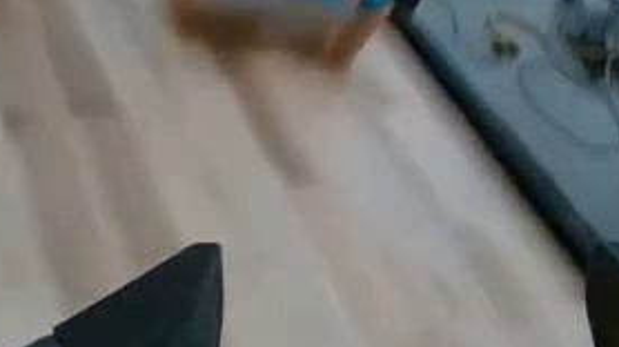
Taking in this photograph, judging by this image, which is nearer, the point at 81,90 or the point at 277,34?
the point at 81,90

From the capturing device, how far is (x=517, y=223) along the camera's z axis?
614 millimetres

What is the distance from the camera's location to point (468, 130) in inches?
26.95

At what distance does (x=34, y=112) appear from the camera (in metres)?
0.488

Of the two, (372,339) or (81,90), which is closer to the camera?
(372,339)

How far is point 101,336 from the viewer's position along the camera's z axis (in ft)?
0.248

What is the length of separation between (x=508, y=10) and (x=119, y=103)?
106.59 inches

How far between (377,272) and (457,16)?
2378mm

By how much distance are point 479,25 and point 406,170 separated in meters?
2.317

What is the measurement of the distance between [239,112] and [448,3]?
2370 mm

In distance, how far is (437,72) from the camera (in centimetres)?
72.6

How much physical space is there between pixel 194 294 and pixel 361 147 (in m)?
0.516

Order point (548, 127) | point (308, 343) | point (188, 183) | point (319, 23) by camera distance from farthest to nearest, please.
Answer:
point (548, 127) → point (319, 23) → point (188, 183) → point (308, 343)

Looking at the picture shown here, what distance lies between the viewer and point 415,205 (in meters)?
0.577

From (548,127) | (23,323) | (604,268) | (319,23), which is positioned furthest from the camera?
(548,127)

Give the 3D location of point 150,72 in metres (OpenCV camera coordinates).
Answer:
(-0.123, -0.079, 0.561)

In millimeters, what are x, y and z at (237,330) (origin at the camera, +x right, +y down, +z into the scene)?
(-43, 93, 436)

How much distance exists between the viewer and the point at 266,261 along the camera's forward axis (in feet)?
1.576

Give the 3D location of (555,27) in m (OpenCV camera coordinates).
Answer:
(1.058, -0.628, 3.046)

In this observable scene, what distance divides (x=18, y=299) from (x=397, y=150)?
33.4 cm

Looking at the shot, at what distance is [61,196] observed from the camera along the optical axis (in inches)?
17.76

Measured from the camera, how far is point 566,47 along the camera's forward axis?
295.6 cm

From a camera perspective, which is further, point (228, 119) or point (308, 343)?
point (228, 119)
